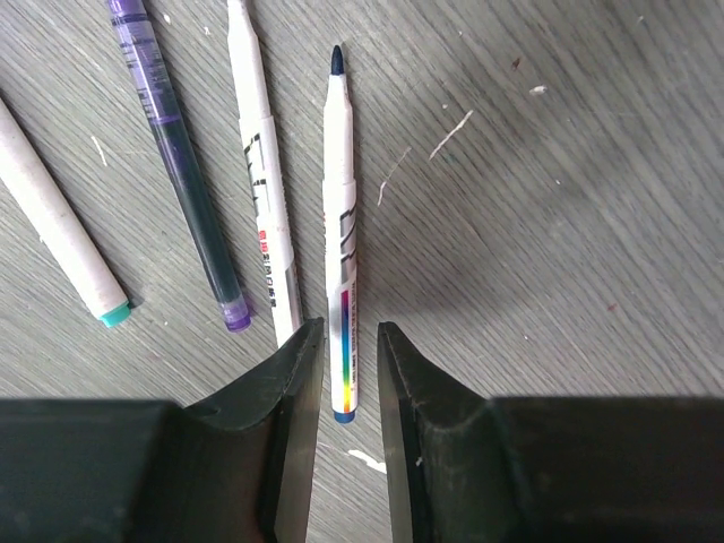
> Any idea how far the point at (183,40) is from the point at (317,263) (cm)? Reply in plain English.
Roughly 7.7cm.
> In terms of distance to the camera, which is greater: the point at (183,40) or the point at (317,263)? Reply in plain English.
The point at (317,263) lies farther out.
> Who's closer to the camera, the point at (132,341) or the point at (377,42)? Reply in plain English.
The point at (377,42) is nearer.
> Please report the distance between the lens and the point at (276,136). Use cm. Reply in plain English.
Approximately 13.4cm.
